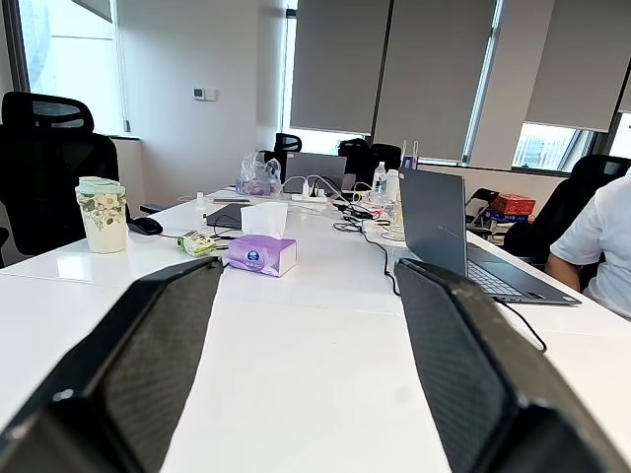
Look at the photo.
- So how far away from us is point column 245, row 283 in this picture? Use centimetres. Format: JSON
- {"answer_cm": 58.4}
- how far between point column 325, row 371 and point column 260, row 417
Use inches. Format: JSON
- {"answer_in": 3.8}
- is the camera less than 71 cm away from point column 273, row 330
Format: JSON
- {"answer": true}
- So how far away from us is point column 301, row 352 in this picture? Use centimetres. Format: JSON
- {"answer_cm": 39.9}
